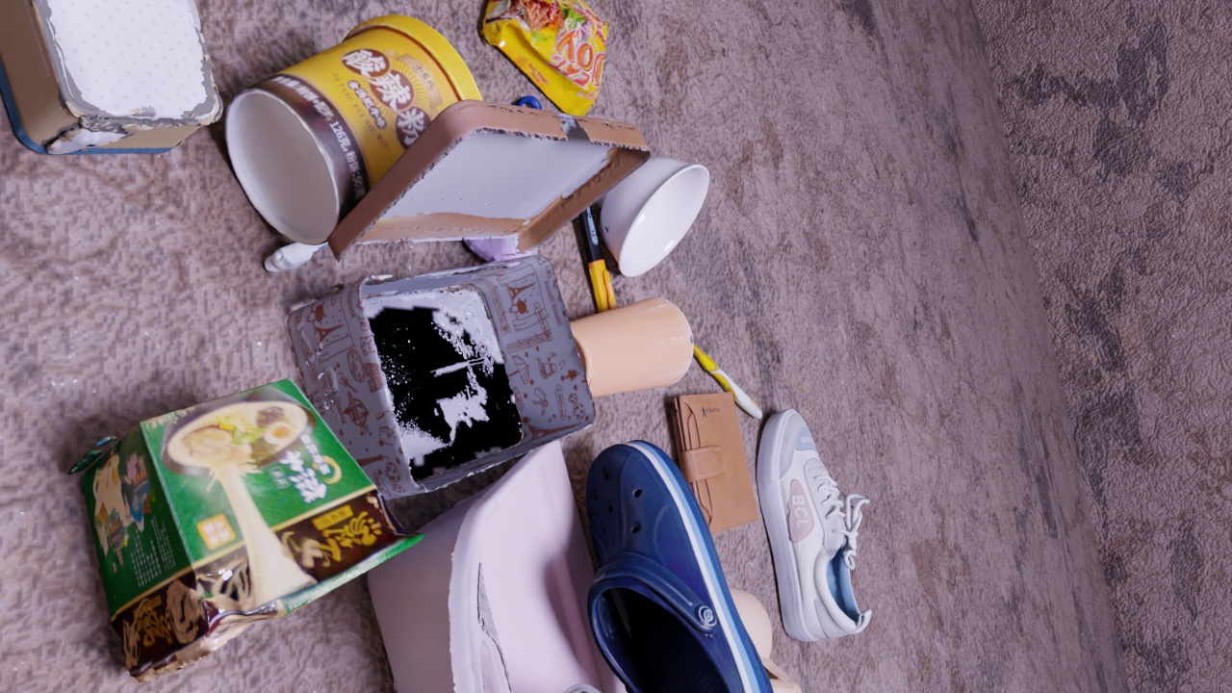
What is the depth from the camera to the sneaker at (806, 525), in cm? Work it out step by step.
Edges: (795, 410), (838, 637)
Real size parallel to the image plane ≈ 24.2 cm
Size in the image = √((838 − 795)² + (637 − 410)²) = 231 px
Focal length ≈ 880 px
Depth = focal length × real size ÷ size in the image = 880 × 24.2 ÷ 231 = 92.2 cm
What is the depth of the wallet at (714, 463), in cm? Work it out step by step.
Edges: (699, 394), (728, 530)
Real size parallel to the image plane ≈ 13.3 cm
Size in the image = √((728 − 699)² + (530 − 394)²) = 139 px
Depth = focal length × real size ÷ size in the image = 880 × 13.3 ÷ 139 = 84.2 cm
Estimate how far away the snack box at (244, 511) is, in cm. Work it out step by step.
Edges: (109, 621), (374, 484)
Real size parallel to the image plane ≈ 14.4 cm
Size in the image = √((374 − 109)² + (621 − 484)²) = 298 px
Depth = focal length × real size ÷ size in the image = 880 × 14.4 ÷ 298 = 42.5 cm
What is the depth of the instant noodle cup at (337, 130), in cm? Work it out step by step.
Edges: (250, 203), (437, 30)
Real size parallel to the image plane ≈ 15.3 cm
Size in the image = √((437 − 250)² + (203 − 30)²) = 255 px
Depth = focal length × real size ÷ size in the image = 880 × 15.3 ÷ 255 = 52.8 cm
